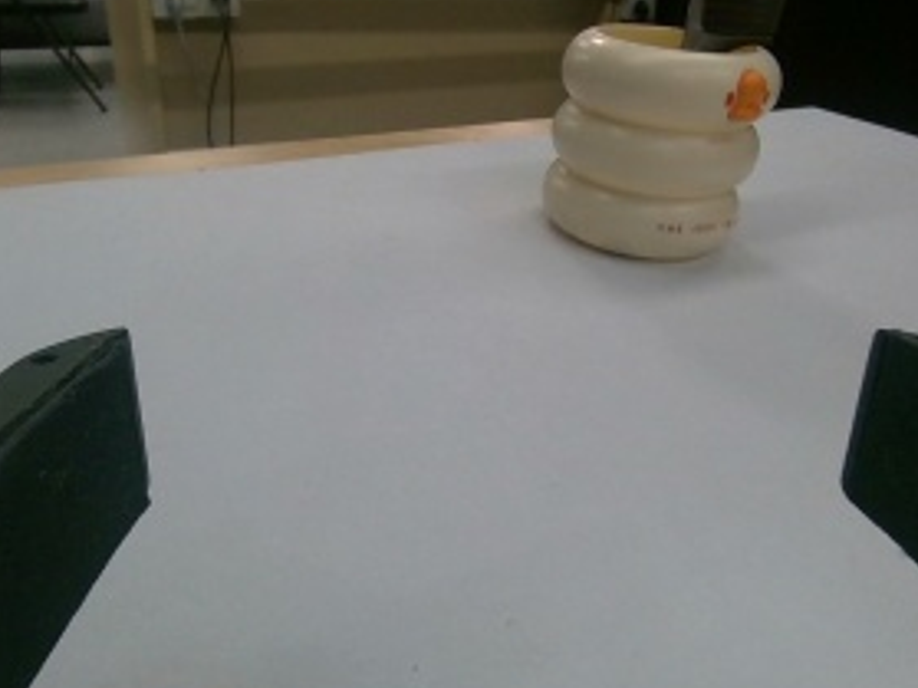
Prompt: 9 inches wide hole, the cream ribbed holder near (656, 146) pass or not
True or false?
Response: True.

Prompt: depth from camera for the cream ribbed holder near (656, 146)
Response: Roughly 12.9 inches.

